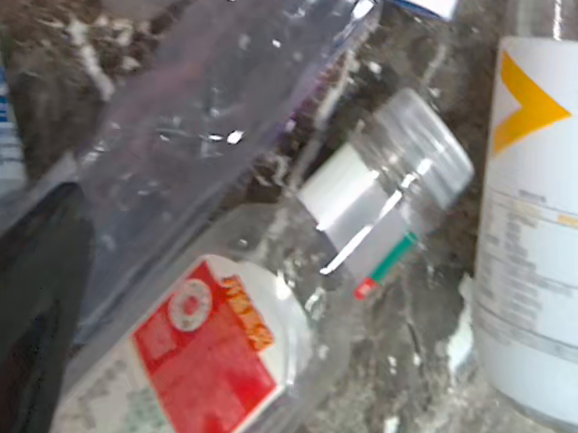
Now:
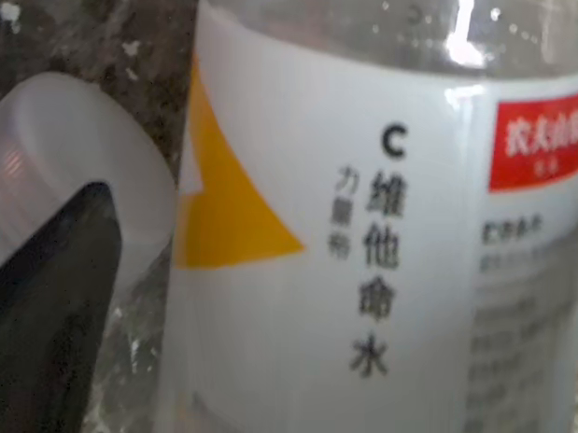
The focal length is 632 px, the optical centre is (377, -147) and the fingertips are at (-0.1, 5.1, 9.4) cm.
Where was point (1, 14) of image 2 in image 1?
[370, 69]
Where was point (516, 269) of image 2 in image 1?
out of view
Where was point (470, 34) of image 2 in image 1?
out of view
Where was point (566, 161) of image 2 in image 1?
out of view
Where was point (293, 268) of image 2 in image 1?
[566, 122]
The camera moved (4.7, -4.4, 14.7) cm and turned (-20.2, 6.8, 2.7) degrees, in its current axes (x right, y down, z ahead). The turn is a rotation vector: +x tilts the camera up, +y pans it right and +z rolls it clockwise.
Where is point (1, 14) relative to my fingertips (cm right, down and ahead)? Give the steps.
Same point in image 1: (370, 69)
Lens distortion: small
With the camera's turn undone = (370, 69) rotated by (20.2, -6.8, -2.7) degrees = (301, -159)
Parallax in x = 301 - 1 = 300 px
Pixels from centre = 301 - 377 = -76 px
Depth = (focal length * move right - pixels from centre * move ahead) / parallax = (632 * 4.7 - (-76) * 14.7) / 300 = (2970.4 - (-1117.2)) / 300 = 4087.6 / 300 = 13.6 cm
Right of the camera ~ -8.1 cm
Down from the camera ~ 3.2 cm
Offset = (right, down, depth) - fingertips = (-8.1, 3.2, 13.6) - (-0.1, 5.1, 9.4) = (-8.0, -1.9, 4.2) cm
If I closed now, would that point be between the fingertips? no
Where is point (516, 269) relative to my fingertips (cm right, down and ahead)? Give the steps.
Same point in image 1: out of view, so can't triangulate
Estimated depth ~ 7.8 cm
Right of the camera ~ 1.7 cm
Down from the camera ~ 4.8 cm
Offset = (right, down, depth) - fingertips = (1.7, 4.8, 7.8) - (-0.1, 5.1, 9.4) = (1.8, -0.3, -1.6) cm
If I closed now, would that point be between the fingertips? yes
